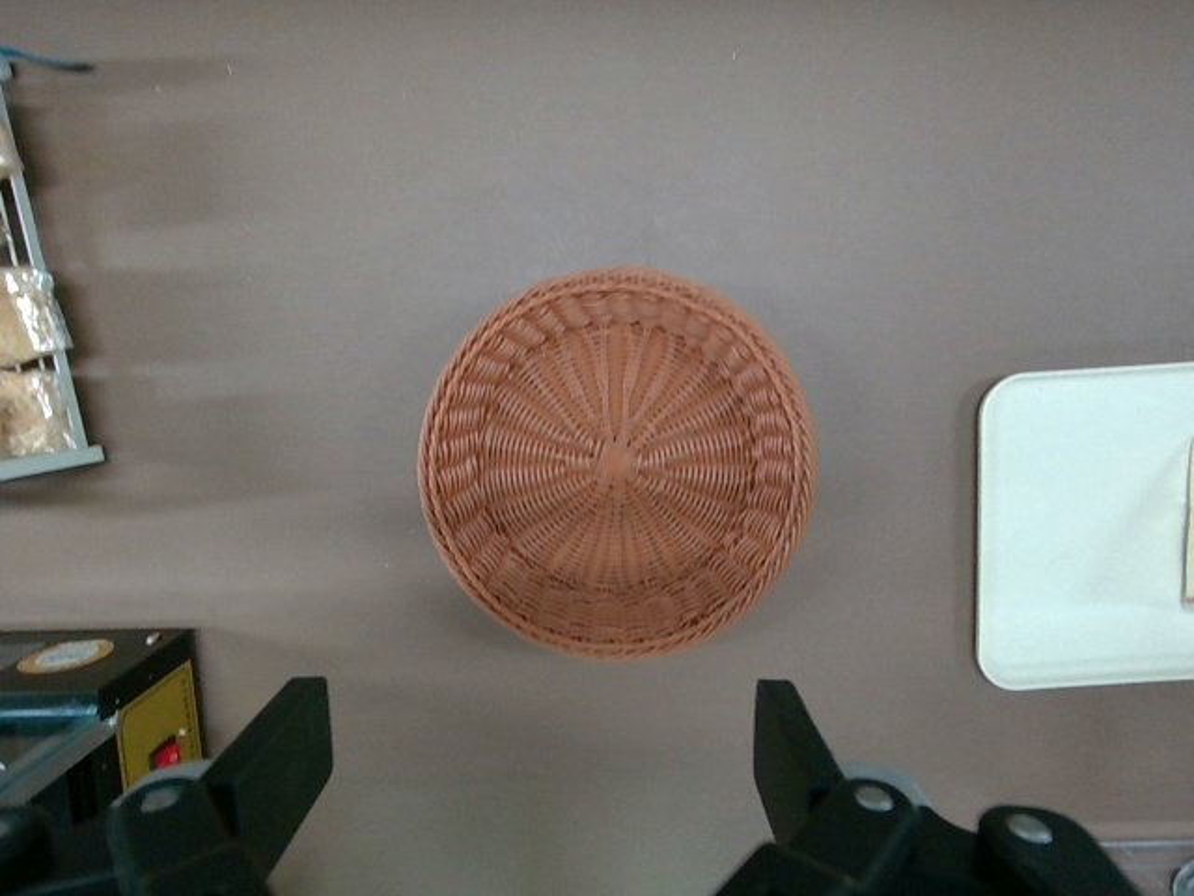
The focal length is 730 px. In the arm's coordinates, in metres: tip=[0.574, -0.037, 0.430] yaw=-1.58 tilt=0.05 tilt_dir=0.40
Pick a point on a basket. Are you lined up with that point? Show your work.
Basket: at (614, 462)
Going straight down, the gripper lands at: (594, 462)
Gap right in the image ≈ 0.015 m
Gap up in the image ≈ 0.000 m
Image right, in the arm's axes = (cos(yaw), sin(yaw)) = (cos(-1.58), sin(-1.58)) = (-0.009, -1.000)
Image up, in the arm's axes = (-sin(yaw), cos(yaw)) = (1.000, -0.009)
Move = gap right × image right + gap up × image up = 0.015 × (-0.009, -1.000) + 0.000 × (1.000, -0.009) = (0.000, -0.015) m
New position = tip + move = (0.574, -0.037) + (0.000, -0.015) = (0.574, -0.052) m
Length of the move = √(0.000² + (-0.015)²) = 0.015 m
Lined up (within 0.02 m)? 0.015 < 0.02, so yes
